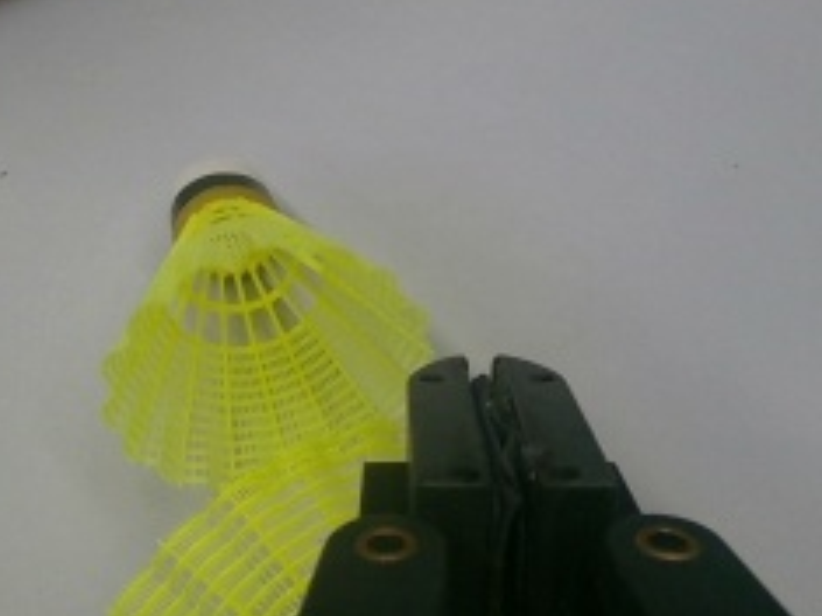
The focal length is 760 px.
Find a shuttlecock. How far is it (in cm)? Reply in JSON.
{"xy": [264, 358], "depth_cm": 18.4}
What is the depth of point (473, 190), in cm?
21.3
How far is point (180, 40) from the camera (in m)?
0.241
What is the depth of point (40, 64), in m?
0.236
